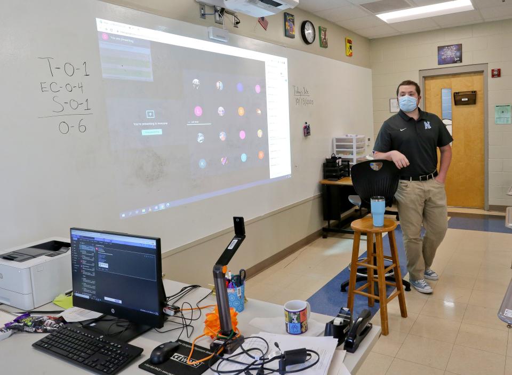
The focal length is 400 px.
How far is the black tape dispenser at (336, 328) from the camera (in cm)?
143.8
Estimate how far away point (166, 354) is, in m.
1.401
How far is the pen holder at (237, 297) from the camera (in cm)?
174.4
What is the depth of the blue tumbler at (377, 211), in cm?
288.1
